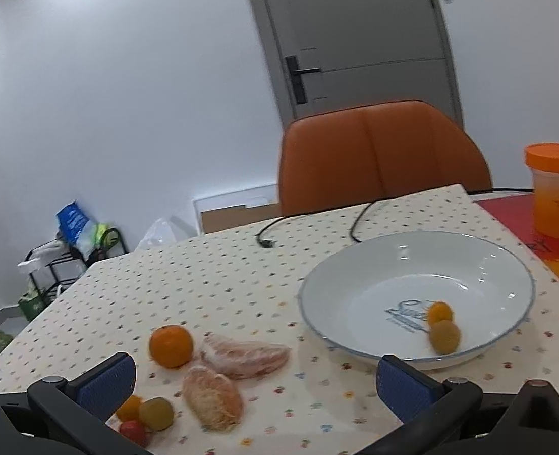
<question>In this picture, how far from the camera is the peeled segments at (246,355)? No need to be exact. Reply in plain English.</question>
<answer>The peeled segments at (246,355) lies at roughly 1 foot from the camera.</answer>
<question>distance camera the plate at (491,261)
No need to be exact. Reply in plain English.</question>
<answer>In this image, the depth of the plate at (491,261) is roughly 1 foot.</answer>
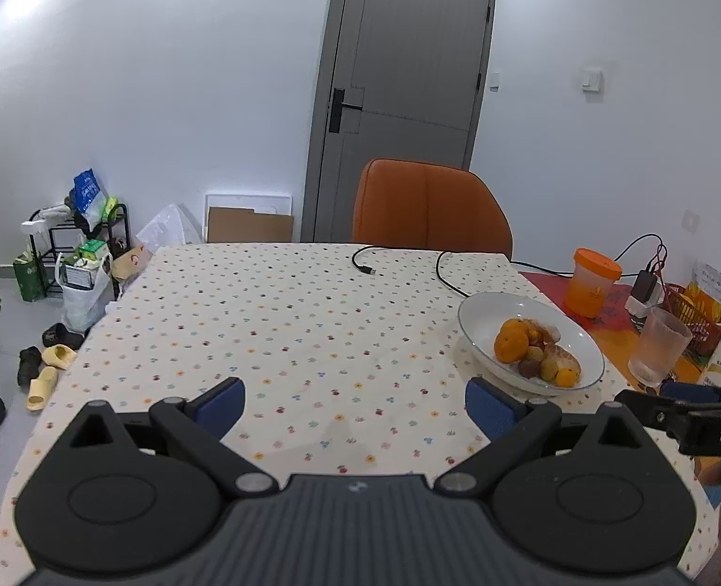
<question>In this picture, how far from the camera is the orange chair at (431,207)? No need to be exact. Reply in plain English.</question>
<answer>The orange chair at (431,207) lies at roughly 3 feet from the camera.</answer>
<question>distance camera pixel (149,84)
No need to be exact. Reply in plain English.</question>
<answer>In this image, the depth of pixel (149,84) is roughly 4 feet.</answer>
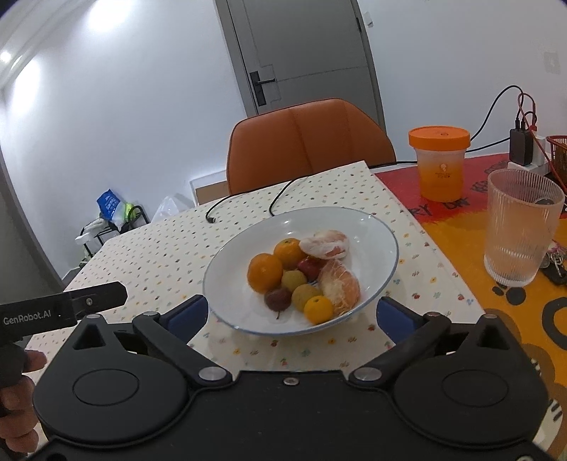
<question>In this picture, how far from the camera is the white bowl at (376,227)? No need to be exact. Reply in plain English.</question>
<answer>The white bowl at (376,227) lies at roughly 1 foot from the camera.</answer>
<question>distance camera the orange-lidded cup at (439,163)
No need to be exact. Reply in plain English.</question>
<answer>In this image, the depth of the orange-lidded cup at (439,163) is roughly 1 foot.</answer>
